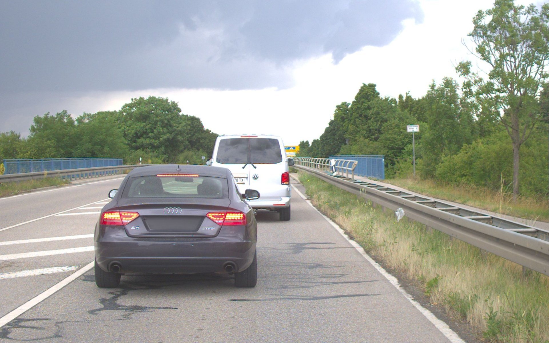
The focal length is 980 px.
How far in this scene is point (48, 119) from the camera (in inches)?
2967

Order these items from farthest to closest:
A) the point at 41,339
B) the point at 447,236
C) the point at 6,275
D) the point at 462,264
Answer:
1. the point at 447,236
2. the point at 6,275
3. the point at 462,264
4. the point at 41,339

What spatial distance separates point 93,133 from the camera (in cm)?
7684

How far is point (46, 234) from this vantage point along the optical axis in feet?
61.2

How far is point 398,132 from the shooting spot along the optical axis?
7931 centimetres

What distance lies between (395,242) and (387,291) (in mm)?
3794

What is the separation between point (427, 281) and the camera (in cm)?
1131

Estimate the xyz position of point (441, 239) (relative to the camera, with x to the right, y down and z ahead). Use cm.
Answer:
(241, 102, 1403)

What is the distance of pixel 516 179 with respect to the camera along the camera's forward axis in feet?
106

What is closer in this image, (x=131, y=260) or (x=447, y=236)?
(x=131, y=260)

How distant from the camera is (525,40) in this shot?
27.9m

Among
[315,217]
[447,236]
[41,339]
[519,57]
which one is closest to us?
[41,339]

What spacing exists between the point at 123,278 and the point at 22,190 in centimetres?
2710

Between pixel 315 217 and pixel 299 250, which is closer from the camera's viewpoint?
pixel 299 250

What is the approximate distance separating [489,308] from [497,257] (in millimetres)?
3717

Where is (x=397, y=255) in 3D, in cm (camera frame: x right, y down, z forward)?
(176, 123, 1389)

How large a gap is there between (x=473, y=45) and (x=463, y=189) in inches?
281

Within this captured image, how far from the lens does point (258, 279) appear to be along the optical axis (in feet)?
35.6

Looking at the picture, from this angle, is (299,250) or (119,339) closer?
(119,339)

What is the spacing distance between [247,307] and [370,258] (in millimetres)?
4988

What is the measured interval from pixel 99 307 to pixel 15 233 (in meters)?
9.44

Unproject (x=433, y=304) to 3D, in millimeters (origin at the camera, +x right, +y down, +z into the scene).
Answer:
(1653, 1391, 10069)

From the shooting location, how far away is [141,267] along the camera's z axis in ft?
33.4
